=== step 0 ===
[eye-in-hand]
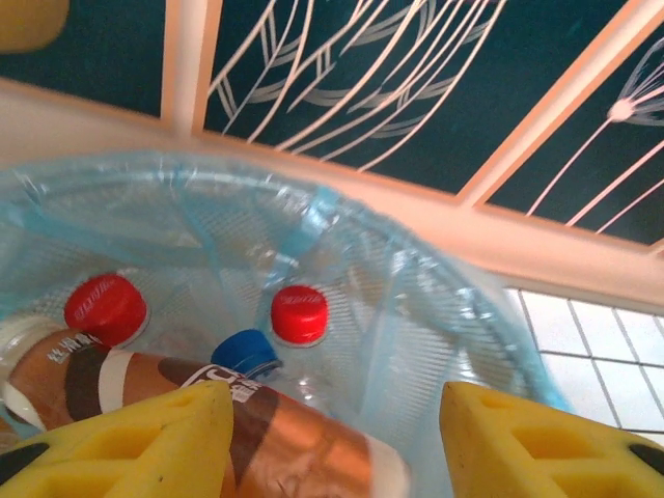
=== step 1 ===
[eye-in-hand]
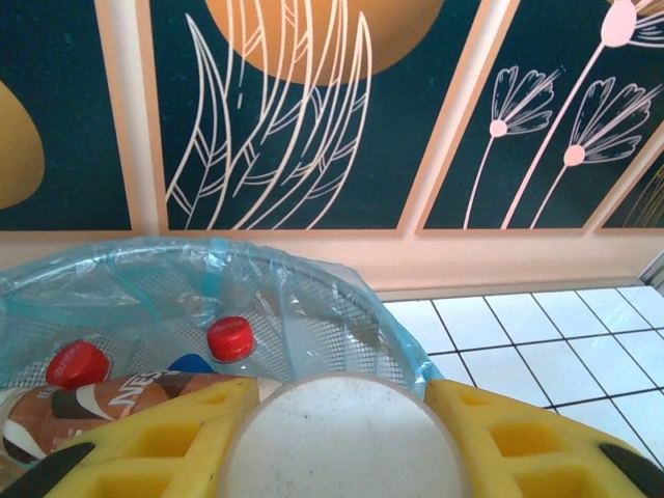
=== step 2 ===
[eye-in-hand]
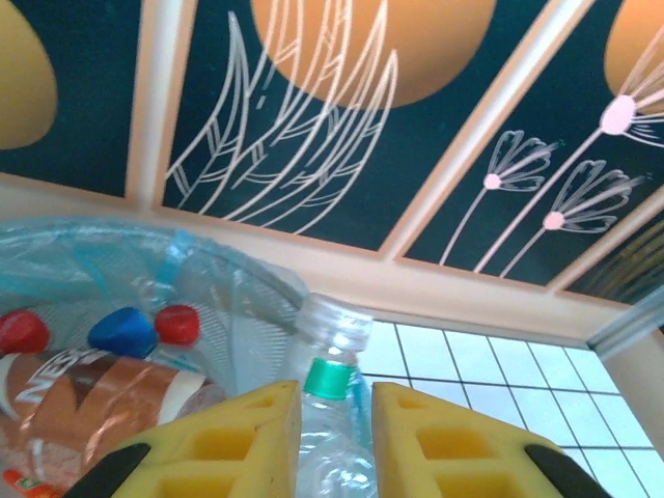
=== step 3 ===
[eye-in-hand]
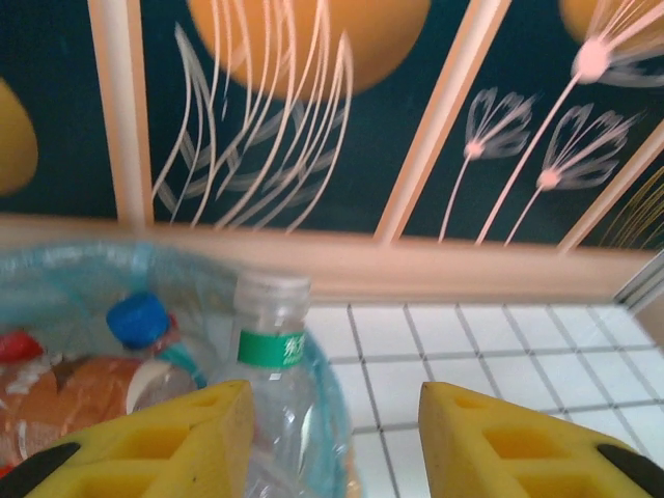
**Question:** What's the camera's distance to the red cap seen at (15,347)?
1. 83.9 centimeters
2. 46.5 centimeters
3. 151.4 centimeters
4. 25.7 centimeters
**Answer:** 4

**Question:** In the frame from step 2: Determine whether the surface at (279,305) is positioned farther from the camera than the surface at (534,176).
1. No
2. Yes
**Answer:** 1

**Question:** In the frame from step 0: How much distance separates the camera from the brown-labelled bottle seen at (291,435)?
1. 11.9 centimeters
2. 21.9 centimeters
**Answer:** 1

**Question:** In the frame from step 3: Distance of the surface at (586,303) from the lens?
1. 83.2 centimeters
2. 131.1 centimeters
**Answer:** 1

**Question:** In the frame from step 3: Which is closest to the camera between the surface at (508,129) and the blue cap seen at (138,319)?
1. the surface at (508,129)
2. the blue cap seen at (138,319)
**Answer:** 2

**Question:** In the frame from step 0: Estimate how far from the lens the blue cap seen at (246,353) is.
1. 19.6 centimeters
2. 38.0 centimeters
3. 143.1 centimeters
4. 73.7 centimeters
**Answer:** 1

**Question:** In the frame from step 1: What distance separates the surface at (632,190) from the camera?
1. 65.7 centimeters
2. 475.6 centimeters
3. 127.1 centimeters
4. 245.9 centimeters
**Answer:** 1

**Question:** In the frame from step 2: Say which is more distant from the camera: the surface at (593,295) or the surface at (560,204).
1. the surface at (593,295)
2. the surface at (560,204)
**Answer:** 1

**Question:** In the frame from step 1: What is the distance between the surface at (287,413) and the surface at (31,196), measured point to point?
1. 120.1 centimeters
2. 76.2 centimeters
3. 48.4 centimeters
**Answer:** 3

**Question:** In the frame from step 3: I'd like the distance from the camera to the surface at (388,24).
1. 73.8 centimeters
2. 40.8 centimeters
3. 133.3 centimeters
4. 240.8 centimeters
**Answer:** 2

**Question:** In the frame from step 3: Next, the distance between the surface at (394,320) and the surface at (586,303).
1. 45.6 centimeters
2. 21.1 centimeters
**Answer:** 1

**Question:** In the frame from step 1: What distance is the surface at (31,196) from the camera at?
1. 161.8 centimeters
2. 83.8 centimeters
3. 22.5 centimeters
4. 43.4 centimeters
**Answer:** 4

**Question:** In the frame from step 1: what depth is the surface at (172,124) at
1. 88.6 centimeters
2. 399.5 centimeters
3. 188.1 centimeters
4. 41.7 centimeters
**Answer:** 4

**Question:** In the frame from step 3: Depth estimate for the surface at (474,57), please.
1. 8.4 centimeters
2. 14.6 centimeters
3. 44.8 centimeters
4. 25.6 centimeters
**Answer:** 3

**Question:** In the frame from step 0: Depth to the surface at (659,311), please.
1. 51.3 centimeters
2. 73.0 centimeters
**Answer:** 2

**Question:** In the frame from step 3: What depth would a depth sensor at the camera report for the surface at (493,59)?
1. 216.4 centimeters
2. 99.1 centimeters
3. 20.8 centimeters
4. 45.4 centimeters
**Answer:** 4

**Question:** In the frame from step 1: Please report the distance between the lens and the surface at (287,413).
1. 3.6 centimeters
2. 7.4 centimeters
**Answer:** 2

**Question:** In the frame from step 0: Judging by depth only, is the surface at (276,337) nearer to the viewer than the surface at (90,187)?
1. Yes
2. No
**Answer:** 2

